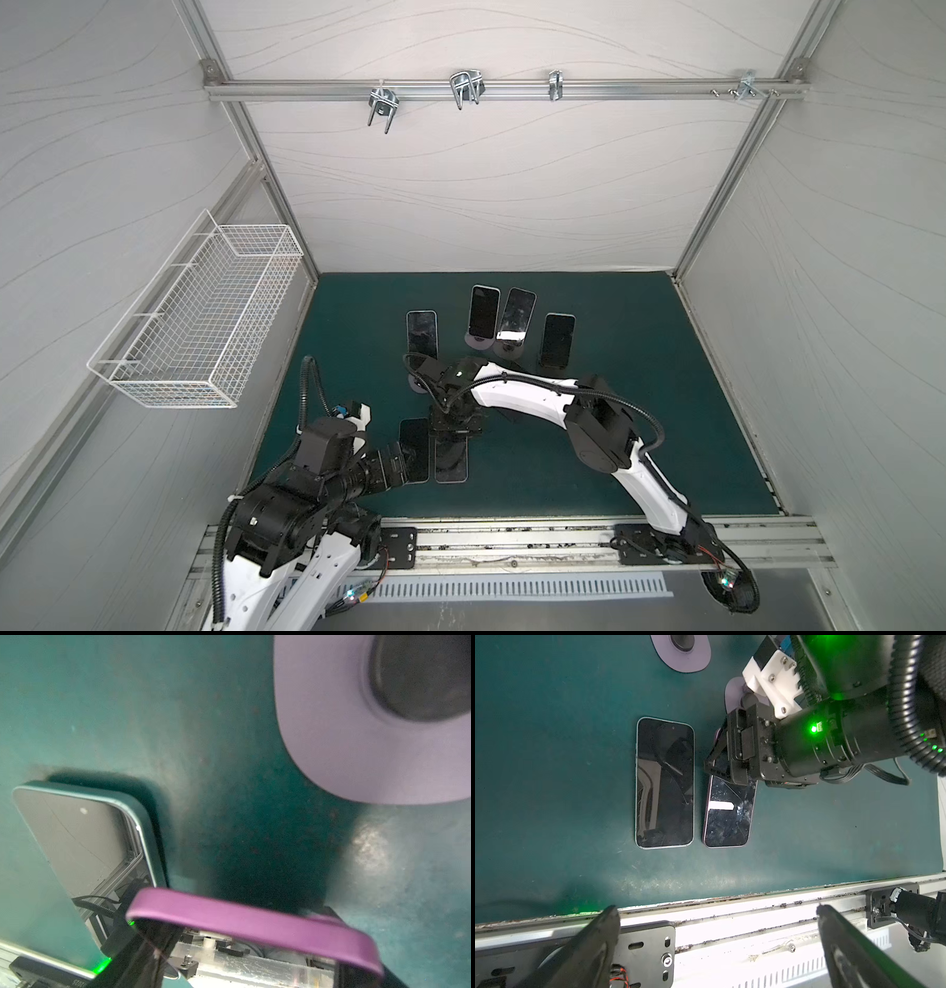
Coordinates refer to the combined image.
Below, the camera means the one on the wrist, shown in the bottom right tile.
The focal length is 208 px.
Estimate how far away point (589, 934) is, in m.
0.07
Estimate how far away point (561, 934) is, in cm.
20.9
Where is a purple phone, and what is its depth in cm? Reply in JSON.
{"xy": [729, 818], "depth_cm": 29.7}
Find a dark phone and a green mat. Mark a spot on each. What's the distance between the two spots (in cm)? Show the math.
Dark phone: at (664, 783), depth ~ 25.9 cm
Green mat: at (520, 750), depth ~ 20.3 cm
Difference across the image ~ 13.0 cm
Depth difference = 25.9 - 20.3 = 5.6 cm
Straight-line distance = sqrt(difference across the image**2 + depth difference**2) = sqrt(13.0**2 + 5.6**2) = 14.2 cm
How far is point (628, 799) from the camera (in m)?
0.24
